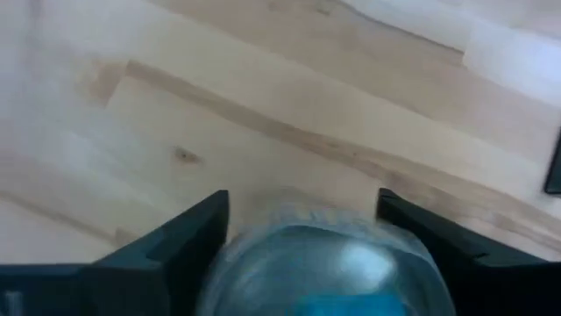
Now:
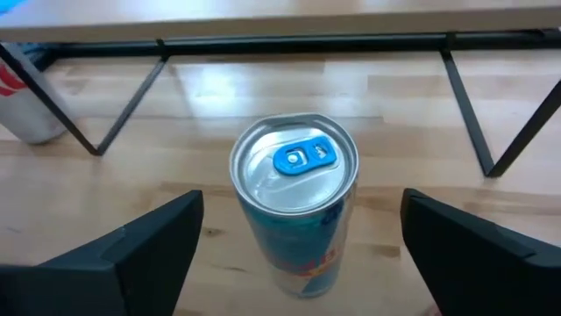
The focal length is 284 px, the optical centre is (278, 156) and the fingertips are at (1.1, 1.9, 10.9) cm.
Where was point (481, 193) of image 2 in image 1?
[524, 209]
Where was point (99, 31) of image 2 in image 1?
out of view
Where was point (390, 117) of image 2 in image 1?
[474, 57]
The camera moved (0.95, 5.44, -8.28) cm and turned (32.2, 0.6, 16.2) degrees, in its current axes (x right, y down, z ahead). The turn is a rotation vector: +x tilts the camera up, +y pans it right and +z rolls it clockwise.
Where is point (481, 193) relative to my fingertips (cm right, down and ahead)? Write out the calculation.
In image 1: (524, 209)
Lens distortion: small
With the camera's turn undone = (524, 209) rotated by (-32.2, -0.6, -16.2) degrees = (605, 311)
Disparity in x = 605 − 481 = 124 px
Pixels from centre = 605 − 278 = 327 px
Depth = (focal length × move right − pixels from centre × move ahead) ÷ disparity = (284 × 0.95 − 327 × (-8.28)) ÷ 124 = (269.8 − (-2707.56)) ÷ 124 = 2977.36 ÷ 124 = 24.0 cm
Right of the camera ≈ 17.4 cm
Down from the camera ≈ 3.1 cm
Offset = (right, down, depth) − fingertips = (17.4, 3.1, 24.0) − (1.1, 1.9, 10.9) = (16.3, 1.2, 13.1) cm
Between the fingers? no
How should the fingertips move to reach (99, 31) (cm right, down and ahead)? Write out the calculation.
In image 1: out of view, so can't triangulate
Depth ≈ 19.4 cm
Right of the camera ≈ -12.4 cm
Down from the camera ≈ -8.7 cm
Offset = (right, down, depth) − fingertips = (-12.4, -8.7, 19.4) − (1.1, 1.9, 10.9) = (-13.5, -10.6, 8.5) cm
Between the fingers? no
